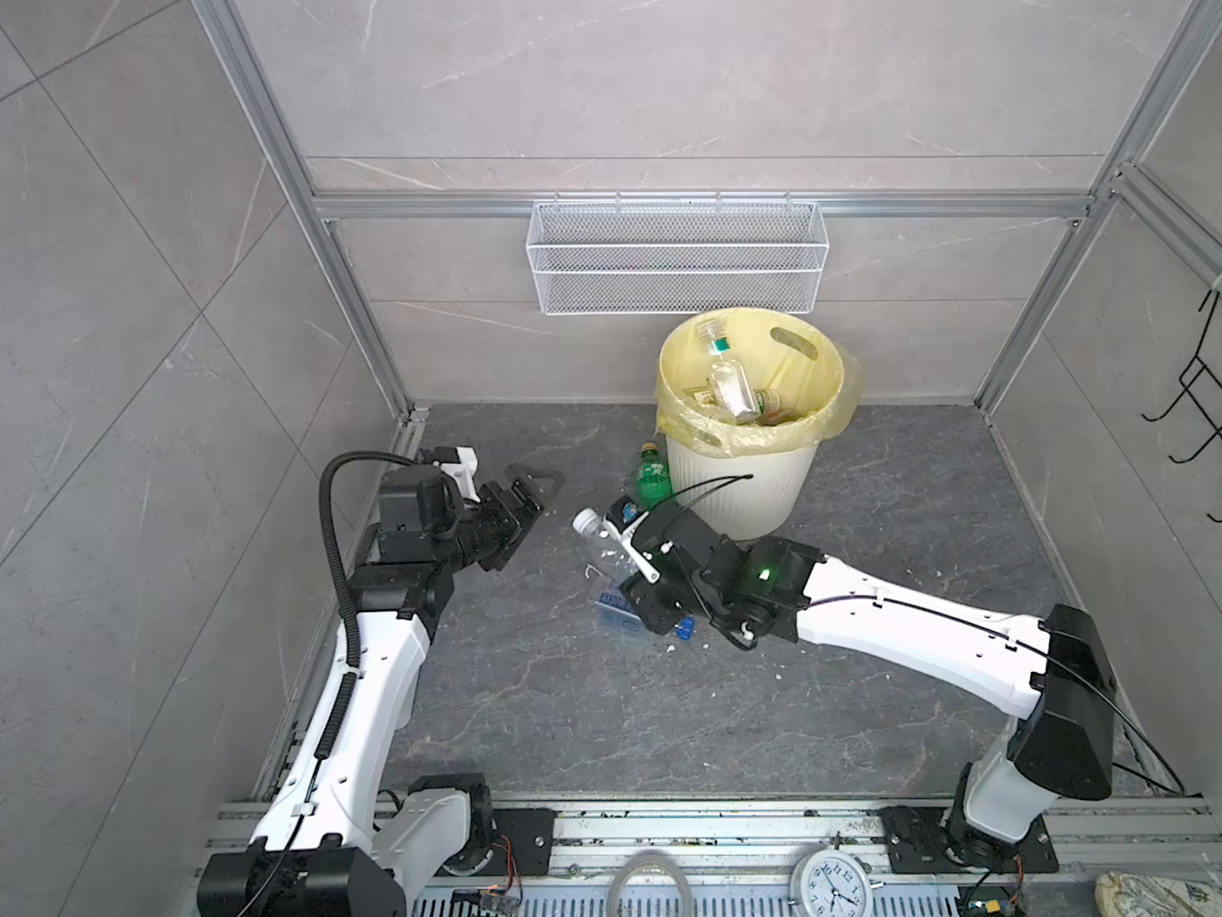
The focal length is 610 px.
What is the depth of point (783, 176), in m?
0.922
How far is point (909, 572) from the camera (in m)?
0.991
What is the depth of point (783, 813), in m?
0.782
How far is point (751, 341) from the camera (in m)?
0.967
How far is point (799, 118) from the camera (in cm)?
84.5
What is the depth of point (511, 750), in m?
0.819
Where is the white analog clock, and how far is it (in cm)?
(832, 887), 68.8 cm
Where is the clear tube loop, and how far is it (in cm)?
(652, 856), 77.0 cm
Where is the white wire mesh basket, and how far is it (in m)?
(566, 260), 0.908 m
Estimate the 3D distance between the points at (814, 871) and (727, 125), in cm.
95.5
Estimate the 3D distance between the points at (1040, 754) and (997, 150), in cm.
83.3
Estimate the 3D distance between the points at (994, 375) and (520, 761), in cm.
108.4
